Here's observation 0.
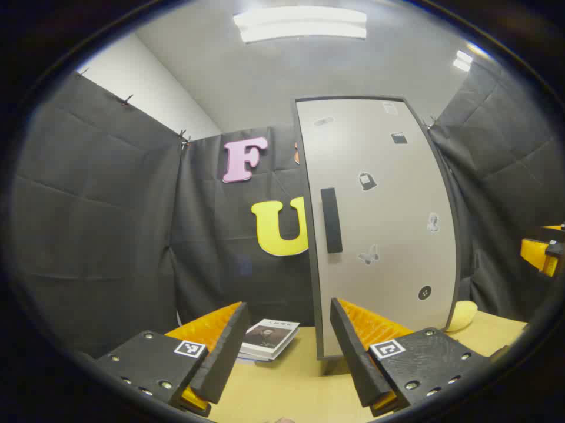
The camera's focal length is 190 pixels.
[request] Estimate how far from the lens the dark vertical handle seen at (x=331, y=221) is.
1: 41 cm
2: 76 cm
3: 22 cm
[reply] 1: 41 cm
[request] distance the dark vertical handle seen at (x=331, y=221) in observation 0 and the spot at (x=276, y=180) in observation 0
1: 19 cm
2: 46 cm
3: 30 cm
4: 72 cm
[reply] 4: 72 cm
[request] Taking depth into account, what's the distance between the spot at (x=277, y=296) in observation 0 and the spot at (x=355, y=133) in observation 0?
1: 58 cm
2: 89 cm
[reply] 2: 89 cm
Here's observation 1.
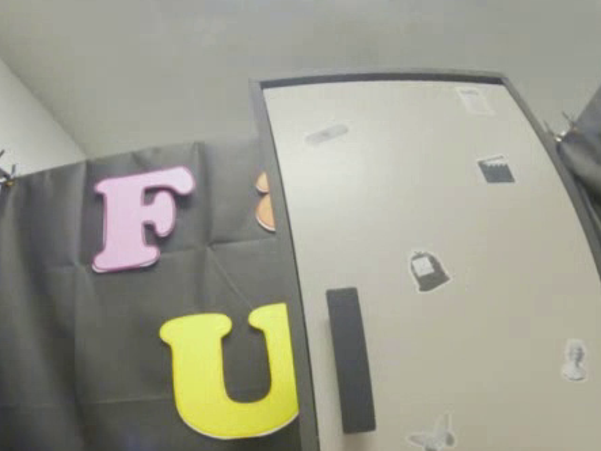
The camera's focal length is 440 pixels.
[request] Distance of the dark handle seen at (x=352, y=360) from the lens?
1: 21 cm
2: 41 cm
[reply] 2: 41 cm
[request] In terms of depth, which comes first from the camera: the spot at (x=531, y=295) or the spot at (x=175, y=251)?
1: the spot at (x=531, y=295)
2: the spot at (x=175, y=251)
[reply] 1: the spot at (x=531, y=295)
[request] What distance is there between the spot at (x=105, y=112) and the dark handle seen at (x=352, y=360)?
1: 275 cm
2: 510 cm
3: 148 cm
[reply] 1: 275 cm
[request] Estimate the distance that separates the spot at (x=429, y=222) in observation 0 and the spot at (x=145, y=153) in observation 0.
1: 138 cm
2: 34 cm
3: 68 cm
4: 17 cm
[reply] 1: 138 cm
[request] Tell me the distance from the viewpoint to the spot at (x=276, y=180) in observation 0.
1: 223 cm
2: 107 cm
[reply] 2: 107 cm
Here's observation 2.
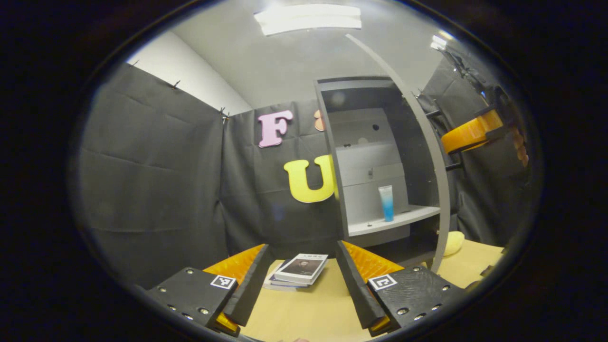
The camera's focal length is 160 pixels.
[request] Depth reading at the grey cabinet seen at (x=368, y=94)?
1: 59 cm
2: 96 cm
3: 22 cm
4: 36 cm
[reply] 1: 59 cm
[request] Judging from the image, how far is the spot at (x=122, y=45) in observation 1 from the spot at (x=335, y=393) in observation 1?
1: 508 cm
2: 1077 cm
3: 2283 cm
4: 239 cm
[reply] 4: 239 cm
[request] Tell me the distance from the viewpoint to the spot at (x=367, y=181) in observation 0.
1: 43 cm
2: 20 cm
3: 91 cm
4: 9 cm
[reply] 1: 43 cm
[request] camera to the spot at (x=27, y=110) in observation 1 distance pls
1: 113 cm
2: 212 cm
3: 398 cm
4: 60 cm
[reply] 2: 212 cm
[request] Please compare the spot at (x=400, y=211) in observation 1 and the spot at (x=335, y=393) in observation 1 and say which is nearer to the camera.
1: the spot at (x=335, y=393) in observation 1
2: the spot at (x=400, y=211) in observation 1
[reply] 1: the spot at (x=335, y=393) in observation 1
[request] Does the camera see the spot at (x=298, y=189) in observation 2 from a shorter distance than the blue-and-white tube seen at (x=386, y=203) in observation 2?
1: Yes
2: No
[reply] 2: No
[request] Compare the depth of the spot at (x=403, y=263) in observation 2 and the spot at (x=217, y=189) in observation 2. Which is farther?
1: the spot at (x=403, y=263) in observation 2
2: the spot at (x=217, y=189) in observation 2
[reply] 2: the spot at (x=217, y=189) in observation 2
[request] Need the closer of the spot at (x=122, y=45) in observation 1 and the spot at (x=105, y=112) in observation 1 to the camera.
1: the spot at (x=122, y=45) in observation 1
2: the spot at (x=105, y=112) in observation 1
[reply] 1: the spot at (x=122, y=45) in observation 1
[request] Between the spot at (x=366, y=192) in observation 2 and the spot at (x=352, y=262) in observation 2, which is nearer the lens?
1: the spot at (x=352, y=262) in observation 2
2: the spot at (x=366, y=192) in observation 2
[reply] 1: the spot at (x=352, y=262) in observation 2
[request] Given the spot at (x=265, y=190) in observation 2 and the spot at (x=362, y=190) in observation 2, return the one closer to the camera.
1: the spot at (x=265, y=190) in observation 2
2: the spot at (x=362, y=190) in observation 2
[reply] 2: the spot at (x=362, y=190) in observation 2
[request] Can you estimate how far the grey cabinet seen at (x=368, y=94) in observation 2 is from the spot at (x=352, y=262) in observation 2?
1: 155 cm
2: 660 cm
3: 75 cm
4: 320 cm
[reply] 3: 75 cm
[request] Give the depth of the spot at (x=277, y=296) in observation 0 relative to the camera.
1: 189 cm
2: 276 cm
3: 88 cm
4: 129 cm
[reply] 3: 88 cm
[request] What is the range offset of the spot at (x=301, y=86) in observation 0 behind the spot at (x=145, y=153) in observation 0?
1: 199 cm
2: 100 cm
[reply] 2: 100 cm
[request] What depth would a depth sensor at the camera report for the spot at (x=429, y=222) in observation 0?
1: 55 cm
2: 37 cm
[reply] 2: 37 cm
